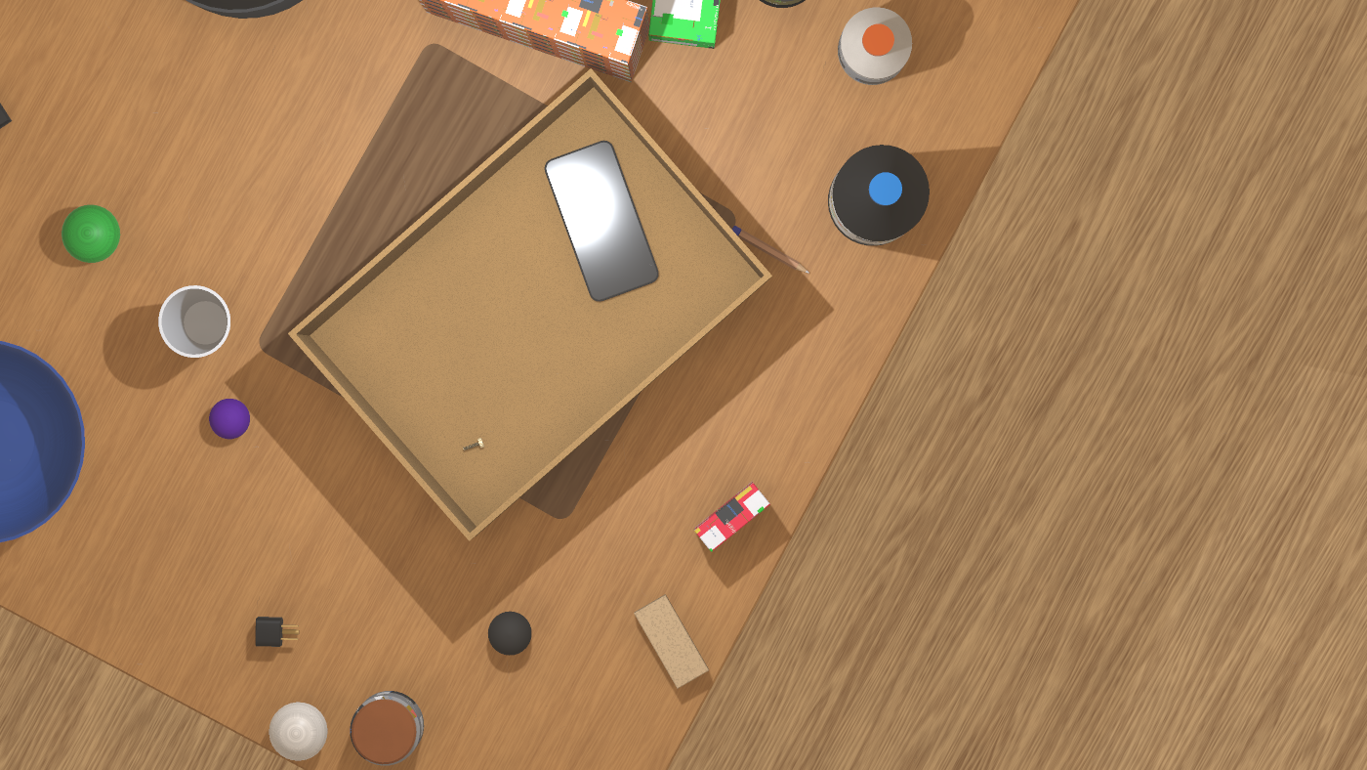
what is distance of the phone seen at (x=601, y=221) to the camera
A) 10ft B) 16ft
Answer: B
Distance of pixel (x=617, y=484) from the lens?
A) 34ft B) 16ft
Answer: B
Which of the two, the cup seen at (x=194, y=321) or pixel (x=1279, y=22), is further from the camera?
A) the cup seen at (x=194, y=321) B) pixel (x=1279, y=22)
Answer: B
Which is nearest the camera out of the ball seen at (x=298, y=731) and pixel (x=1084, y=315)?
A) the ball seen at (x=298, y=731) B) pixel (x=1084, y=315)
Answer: A
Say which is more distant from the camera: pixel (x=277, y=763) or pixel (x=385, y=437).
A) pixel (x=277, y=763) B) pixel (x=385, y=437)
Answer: A
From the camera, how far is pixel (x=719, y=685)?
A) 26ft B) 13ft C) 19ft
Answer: C
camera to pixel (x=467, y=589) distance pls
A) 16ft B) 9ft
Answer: A
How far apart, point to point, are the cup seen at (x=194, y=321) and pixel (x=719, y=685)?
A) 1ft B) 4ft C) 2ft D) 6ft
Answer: B
